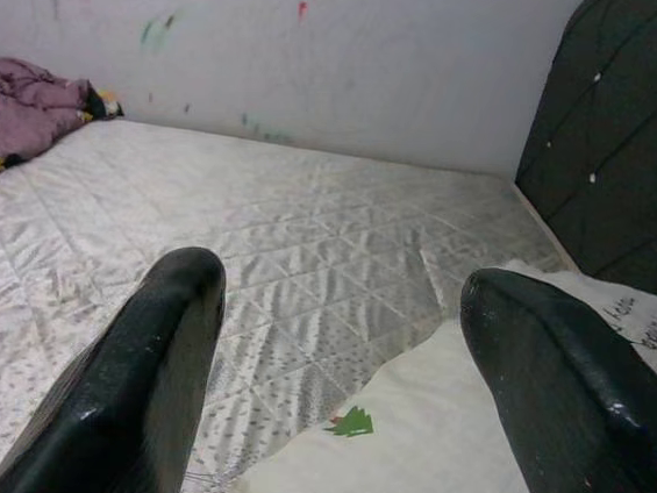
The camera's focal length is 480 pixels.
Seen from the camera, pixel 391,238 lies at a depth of 100.8 cm.
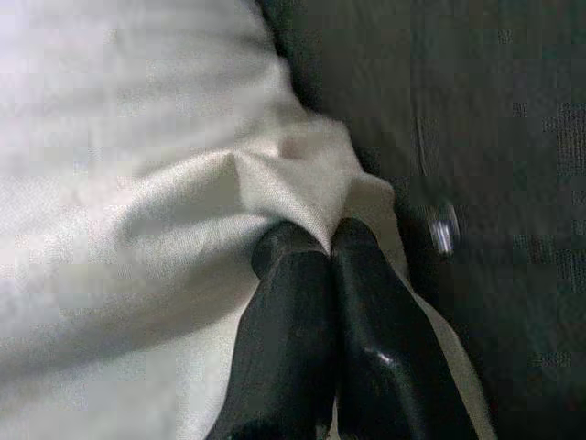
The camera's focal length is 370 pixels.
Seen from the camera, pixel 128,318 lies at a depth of 9.3 cm.
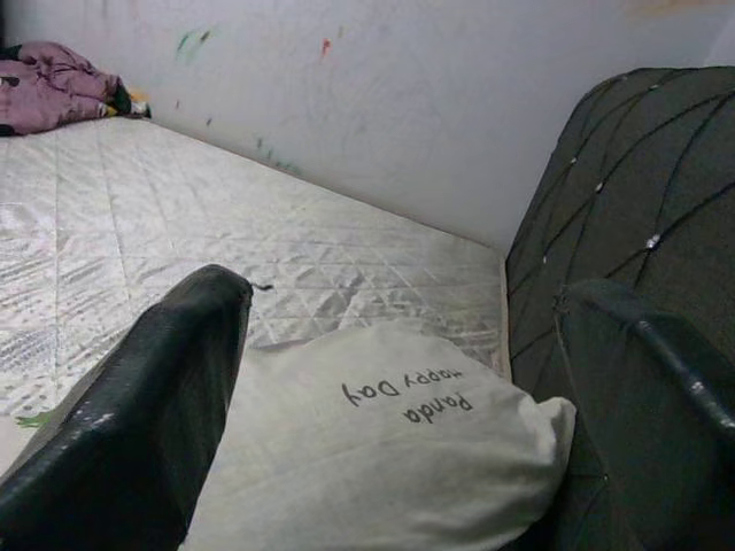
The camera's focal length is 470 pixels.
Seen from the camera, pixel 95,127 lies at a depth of 136.1 cm.
